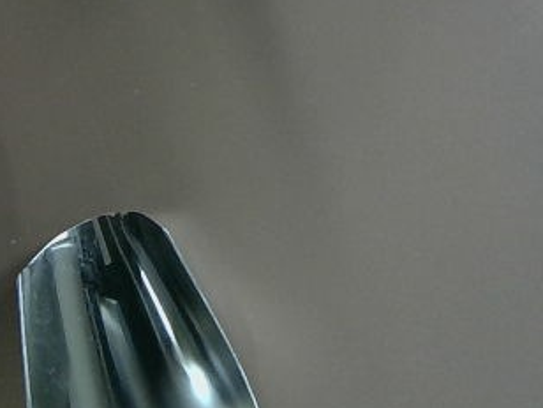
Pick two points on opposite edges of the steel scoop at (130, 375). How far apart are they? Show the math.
Actual span ≈ 9.0 cm
Opposite edges: (27, 384), (238, 366)
Span in the image = √((238 − 27)² + (384 − 366)²) = 212 px
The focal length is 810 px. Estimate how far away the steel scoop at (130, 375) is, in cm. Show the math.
Depth = focal length × actual span ÷ span in the image = 810 × 9.0 ÷ 212 = 34.4 cm
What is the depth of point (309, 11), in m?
0.371
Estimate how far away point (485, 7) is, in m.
0.370
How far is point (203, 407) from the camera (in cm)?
34.6
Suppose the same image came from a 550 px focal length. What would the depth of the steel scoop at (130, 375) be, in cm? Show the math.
Depth = focal length × actual span ÷ span in the image = 550 × 9.0 ÷ 212 = 23.3 cm
